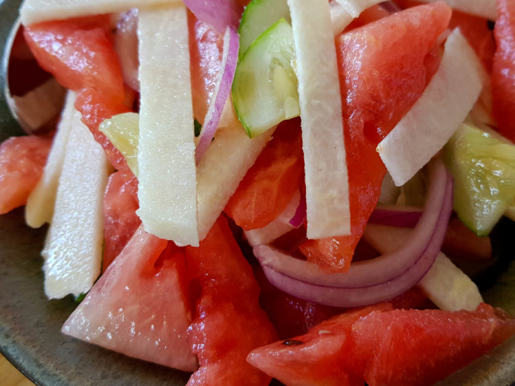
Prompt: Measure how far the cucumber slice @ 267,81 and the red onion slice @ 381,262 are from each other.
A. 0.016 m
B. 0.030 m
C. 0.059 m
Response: C.

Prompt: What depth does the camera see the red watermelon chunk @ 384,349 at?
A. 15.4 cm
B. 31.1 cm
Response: A.

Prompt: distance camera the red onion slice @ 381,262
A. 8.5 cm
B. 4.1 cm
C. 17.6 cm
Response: C.

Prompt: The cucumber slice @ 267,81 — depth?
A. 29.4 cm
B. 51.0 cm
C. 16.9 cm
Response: C.

